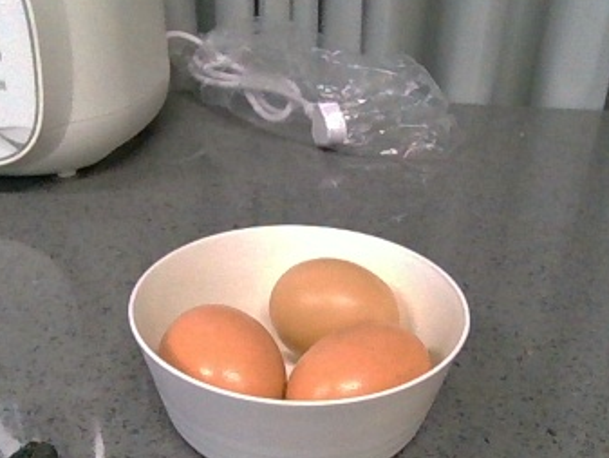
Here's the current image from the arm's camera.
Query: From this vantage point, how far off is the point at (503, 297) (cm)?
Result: It's 35.4 cm away.
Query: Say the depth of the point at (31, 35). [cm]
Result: Around 39.5 cm.
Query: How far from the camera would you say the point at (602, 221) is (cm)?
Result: The point at (602, 221) sits about 44.5 cm away.
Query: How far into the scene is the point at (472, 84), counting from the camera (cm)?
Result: The point at (472, 84) sits about 68.5 cm away.
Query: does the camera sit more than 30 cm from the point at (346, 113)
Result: Yes.
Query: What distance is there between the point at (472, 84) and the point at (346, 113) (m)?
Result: Approximately 0.199 m.
